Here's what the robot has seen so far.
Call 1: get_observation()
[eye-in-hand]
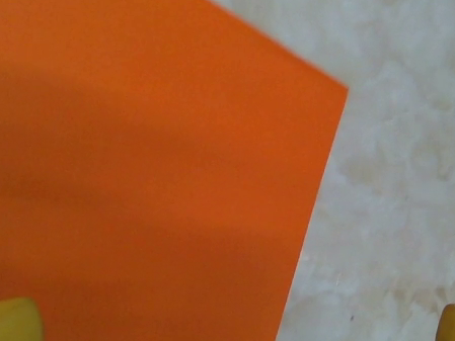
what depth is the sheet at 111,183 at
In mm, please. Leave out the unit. 150
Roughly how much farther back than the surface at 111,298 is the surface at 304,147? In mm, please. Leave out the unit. 41
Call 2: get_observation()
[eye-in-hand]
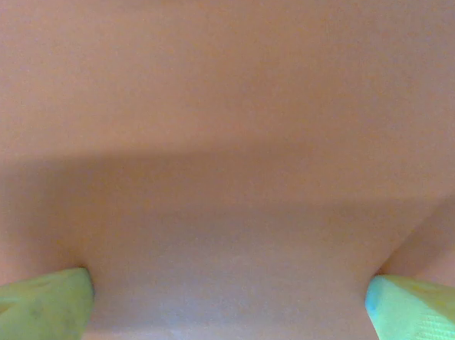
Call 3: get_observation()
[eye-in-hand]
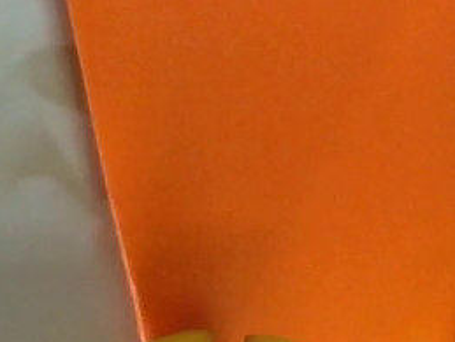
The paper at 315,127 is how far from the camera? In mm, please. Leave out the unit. 104
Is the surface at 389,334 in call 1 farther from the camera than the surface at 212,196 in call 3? yep
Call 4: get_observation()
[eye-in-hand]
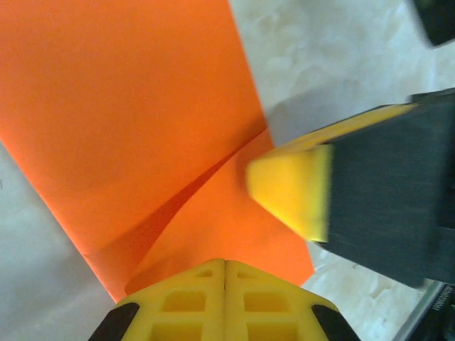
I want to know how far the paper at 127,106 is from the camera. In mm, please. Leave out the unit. 100
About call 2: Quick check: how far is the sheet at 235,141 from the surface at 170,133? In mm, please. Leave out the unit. 15
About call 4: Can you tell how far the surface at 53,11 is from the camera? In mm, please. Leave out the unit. 84
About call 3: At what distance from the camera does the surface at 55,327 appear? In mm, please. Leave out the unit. 87
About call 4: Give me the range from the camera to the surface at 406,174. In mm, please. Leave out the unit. 81
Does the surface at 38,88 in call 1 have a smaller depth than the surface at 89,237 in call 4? nope
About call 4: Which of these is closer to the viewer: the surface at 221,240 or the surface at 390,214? surface at 390,214
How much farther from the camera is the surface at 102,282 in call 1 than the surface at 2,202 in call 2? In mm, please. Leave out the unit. 67
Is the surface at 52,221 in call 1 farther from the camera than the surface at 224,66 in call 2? yep
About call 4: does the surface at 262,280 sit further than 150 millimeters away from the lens nope
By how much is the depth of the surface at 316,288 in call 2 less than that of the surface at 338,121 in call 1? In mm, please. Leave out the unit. 110
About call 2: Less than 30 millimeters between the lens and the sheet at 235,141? nope
